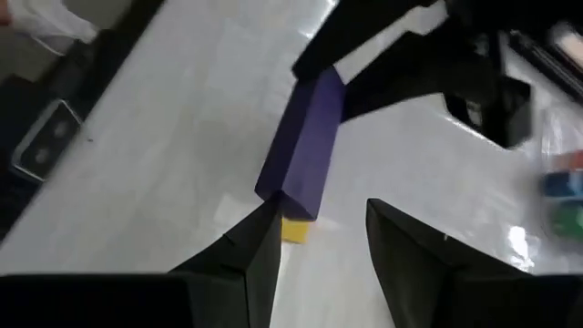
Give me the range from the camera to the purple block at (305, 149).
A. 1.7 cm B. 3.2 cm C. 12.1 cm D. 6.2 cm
C
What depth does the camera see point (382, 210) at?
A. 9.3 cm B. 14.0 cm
A
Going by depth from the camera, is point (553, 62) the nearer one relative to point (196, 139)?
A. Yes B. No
B
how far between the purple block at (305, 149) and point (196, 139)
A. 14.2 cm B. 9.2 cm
A
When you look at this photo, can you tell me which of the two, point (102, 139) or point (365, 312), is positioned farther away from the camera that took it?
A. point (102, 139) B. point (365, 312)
B
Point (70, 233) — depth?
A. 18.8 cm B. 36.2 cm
A
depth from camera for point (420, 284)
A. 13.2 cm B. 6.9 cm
B
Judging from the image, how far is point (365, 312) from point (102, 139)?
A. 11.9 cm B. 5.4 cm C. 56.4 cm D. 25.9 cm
D
